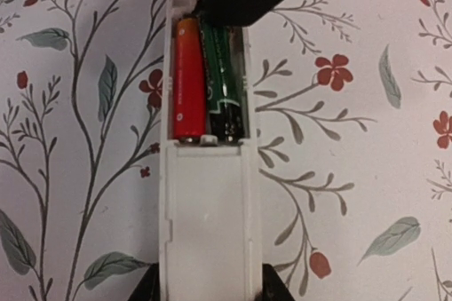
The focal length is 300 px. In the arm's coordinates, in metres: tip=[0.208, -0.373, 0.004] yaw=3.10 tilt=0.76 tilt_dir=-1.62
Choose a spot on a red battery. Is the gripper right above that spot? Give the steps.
Red battery: at (188, 75)
Going straight down, the gripper lands at: (211, 276)
Gap right in the image ≈ -0.008 m
Gap up in the image ≈ 0.064 m
Image right, in the arm's axes = (cos(yaw), sin(yaw)) = (cos(3.10), sin(3.10)) = (-0.999, 0.042)
Image up, in the arm's axes = (-sin(yaw), cos(yaw)) = (-0.042, -0.999)
Move = gap right × image right + gap up × image up = -0.008 × (-0.999, 0.042) + 0.064 × (-0.042, -0.999) = (0.005, -0.064) m
New position = tip + move = (0.208, -0.373) + (0.005, -0.064) = (0.213, -0.437) m
Distance to move = √(0.005² + (-0.064)²) = 0.064 m
Lined up (within 0.02 m)? 0.064 ≥ 0.02, so no
